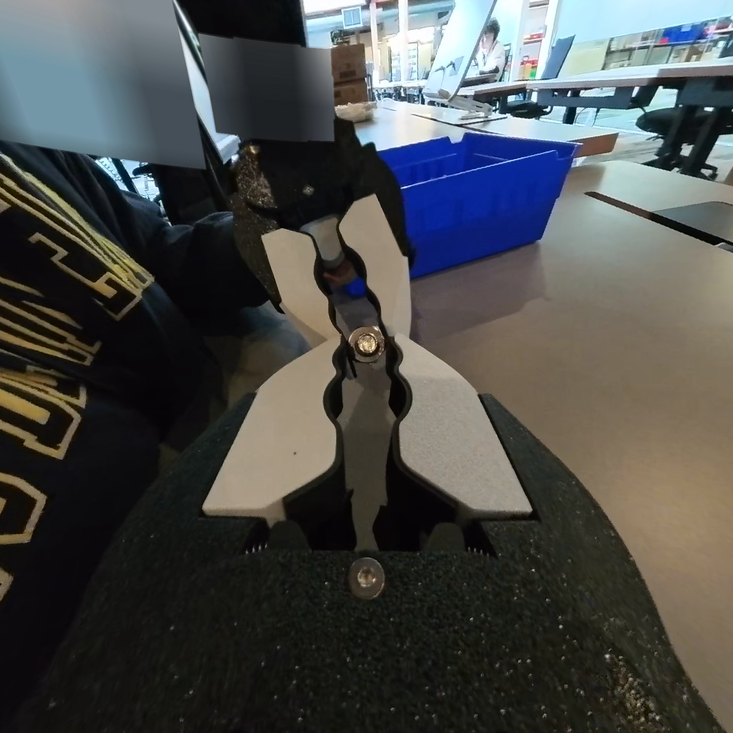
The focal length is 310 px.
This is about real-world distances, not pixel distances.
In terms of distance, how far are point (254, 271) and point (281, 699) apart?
0.168 m

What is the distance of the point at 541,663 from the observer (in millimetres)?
40

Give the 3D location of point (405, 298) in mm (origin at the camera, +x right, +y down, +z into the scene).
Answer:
(21, -36, 164)

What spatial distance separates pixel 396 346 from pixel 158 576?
0.299 feet

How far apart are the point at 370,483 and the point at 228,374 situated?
0.576ft

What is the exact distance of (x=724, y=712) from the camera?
0.112 metres

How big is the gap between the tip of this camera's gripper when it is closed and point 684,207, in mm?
563

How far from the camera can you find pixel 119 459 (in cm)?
14.4

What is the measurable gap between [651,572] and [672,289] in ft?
0.917

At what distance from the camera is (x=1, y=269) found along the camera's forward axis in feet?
0.473

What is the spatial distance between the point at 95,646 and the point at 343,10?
7512mm

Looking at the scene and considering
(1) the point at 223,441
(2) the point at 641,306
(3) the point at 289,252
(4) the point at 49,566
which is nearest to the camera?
(1) the point at 223,441

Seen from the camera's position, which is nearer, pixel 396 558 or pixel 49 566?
pixel 396 558

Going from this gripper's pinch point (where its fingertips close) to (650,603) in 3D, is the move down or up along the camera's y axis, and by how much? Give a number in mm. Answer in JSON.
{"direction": "down", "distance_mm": 48}

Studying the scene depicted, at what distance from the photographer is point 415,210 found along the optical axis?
31.1 cm

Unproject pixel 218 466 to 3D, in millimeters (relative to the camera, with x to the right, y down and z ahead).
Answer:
(-34, 23, 71)

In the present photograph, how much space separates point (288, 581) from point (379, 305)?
0.442 ft

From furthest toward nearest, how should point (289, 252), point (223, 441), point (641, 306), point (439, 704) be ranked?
point (641, 306) → point (289, 252) → point (223, 441) → point (439, 704)

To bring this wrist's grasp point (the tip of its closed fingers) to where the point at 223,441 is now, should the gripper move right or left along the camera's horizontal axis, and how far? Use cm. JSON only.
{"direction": "left", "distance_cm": 3.6}

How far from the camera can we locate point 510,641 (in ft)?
0.137

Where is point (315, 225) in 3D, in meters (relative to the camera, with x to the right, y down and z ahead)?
(-0.030, -0.085, 0.185)

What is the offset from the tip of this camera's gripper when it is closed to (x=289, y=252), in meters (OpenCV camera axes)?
(-0.042, -0.052, 0.027)

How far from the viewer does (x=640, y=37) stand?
3.636m

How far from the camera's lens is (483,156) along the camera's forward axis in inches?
17.63

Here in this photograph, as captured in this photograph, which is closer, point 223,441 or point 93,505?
point 223,441

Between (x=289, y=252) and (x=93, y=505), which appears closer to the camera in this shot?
(x=93, y=505)

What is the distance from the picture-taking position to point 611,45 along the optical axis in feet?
12.947
